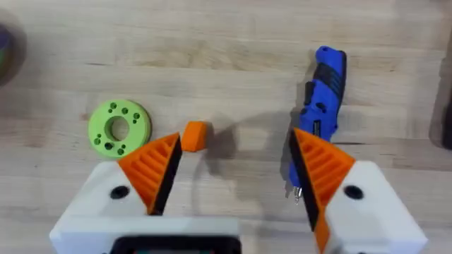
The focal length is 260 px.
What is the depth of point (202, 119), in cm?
39.9
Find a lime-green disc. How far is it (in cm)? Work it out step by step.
Location: (114, 148)
Endpoints: (90, 143), (145, 111)
Apparent span = √((145 - 90)² + (143 - 111)²) = 64 px
Physical span ≈ 9.2 cm
Distance from the camera = focal length · physical span / apparent span = 260 · 9.2 / 64 = 37.4 cm
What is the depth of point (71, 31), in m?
0.41
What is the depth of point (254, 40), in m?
0.40
